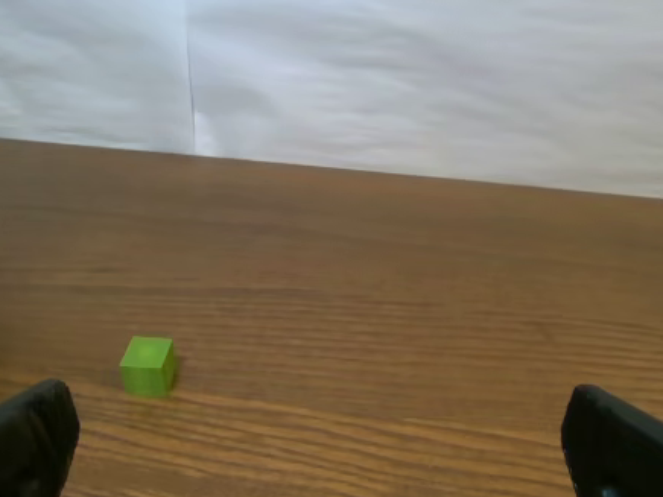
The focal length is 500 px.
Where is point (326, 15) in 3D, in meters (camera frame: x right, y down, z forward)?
(-0.006, -0.258, 0.556)

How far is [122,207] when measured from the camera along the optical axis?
521 mm

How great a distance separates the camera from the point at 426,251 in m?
0.485

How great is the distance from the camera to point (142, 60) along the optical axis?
597mm

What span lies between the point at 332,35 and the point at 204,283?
1.071 feet

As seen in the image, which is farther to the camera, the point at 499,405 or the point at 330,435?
the point at 499,405

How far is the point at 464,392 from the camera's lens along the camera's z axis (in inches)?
13.01

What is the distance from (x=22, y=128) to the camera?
65.9 cm

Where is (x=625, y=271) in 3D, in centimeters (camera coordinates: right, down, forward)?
(27.8, 2.2, 47.7)

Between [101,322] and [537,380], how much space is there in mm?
318

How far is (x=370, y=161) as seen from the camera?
0.641 metres

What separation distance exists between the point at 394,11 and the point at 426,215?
8.85 inches

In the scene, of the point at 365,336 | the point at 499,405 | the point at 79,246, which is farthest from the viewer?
the point at 79,246

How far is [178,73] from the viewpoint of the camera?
602 millimetres

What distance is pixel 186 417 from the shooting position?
0.974 ft

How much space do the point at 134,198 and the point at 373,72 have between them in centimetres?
30.7

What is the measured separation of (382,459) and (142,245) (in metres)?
0.300

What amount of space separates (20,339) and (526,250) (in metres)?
0.448

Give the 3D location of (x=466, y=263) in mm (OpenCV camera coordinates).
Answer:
(126, 14, 471)

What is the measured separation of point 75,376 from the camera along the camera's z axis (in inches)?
12.63

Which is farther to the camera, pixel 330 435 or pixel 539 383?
pixel 539 383

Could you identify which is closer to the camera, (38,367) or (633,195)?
(38,367)

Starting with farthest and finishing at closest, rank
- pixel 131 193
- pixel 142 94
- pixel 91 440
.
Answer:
pixel 142 94 → pixel 131 193 → pixel 91 440
